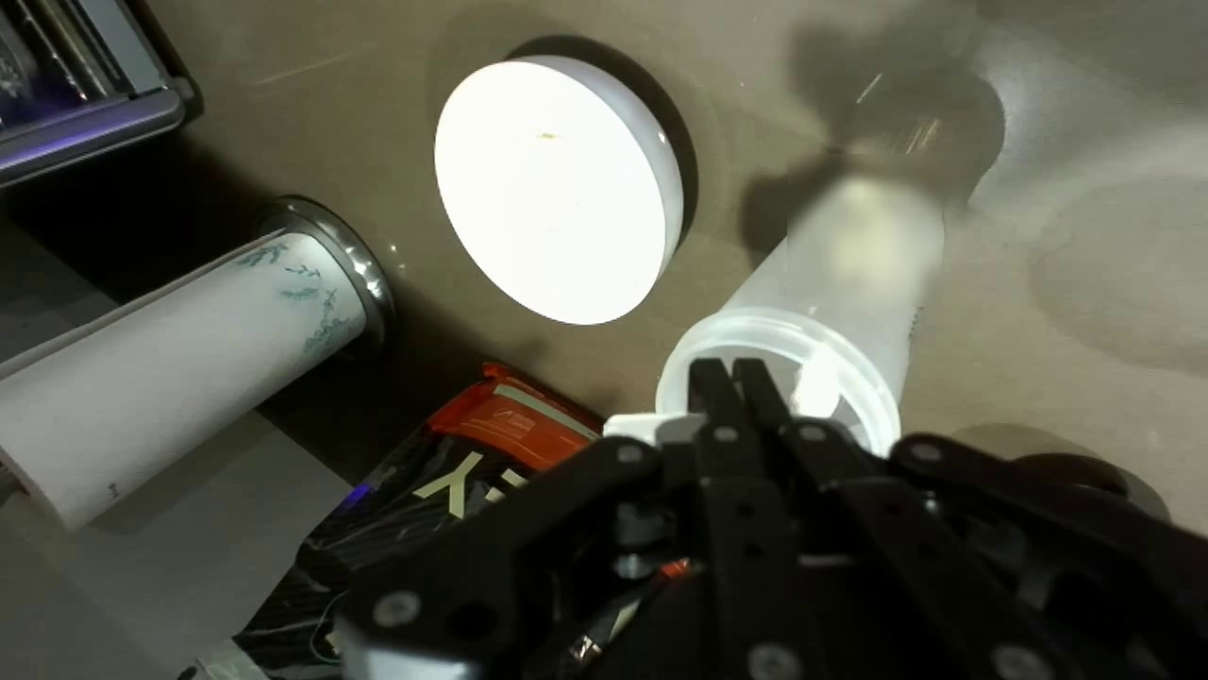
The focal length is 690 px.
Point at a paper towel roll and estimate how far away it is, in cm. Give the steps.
Pixel: (119, 395)
Edge pixels: (129, 305), (216, 431)
Size in pixels = √((216 − 129)² + (431 − 305)²) = 153 px
Real size ≈ 12.0 cm
Depth = focal length × real size / size in pixels = 690 × 12.0 / 153 = 54.1 cm
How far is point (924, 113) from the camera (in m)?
0.343
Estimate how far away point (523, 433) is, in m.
0.560
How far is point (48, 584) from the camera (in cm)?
57.2
